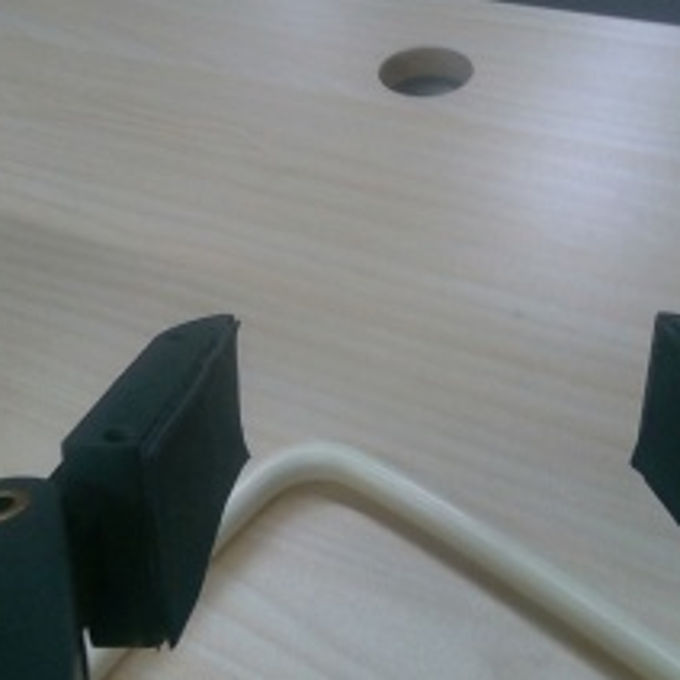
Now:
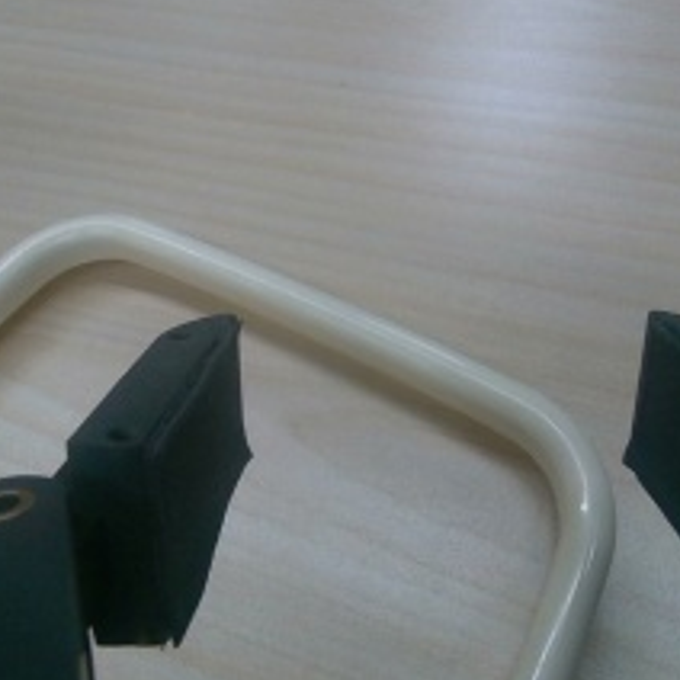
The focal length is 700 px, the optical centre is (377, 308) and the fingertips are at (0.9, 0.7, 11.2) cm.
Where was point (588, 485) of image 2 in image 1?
out of view
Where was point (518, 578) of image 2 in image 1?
out of view
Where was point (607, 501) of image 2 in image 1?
out of view
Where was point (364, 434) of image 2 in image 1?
out of view
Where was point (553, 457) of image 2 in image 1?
out of view
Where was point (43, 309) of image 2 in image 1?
[267, 517]
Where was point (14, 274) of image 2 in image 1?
[254, 489]
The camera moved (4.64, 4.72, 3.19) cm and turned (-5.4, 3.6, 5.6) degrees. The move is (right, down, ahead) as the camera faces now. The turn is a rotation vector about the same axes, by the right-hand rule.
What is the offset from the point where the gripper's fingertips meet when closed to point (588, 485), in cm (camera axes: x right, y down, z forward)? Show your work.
Match in image 1: out of view, so can't triangulate
Depth by eye ≈ 13.9 cm
Right of the camera = (x − centre x) × depth ÷ focal length = (588 − 377) × 13.9 ÷ 700 = 4.2 cm
Down from the camera = (y − centre y) × depth ÷ focal length = (485 − 308) × 13.9 ÷ 700 = 3.5 cm
From the fingertips = (right, down, depth) − fingertips = (4.2, 3.5, 13.9) − (0.9, 0.7, 11.2) = (3.3, 2.8, 2.7) cm
Would the fingertips close on that exact spot? no
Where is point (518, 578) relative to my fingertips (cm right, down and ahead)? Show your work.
Match in image 1: out of view, so can't triangulate
Depth by eye ≈ 13.9 cm
Right of the camera = (x − centre x) × depth ÷ focal length = (518 − 377) × 13.9 ÷ 700 = 2.8 cm
Down from the camera = (y − centre y) × depth ÷ focal length = (578 − 308) × 13.9 ÷ 700 = 5.4 cm
From the fingertips = (right, down, depth) − fingertips = (2.8, 5.4, 13.9) − (0.9, 0.7, 11.2) = (1.9, 4.7, 2.7) cm
Would the fingertips close on that exact spot? no
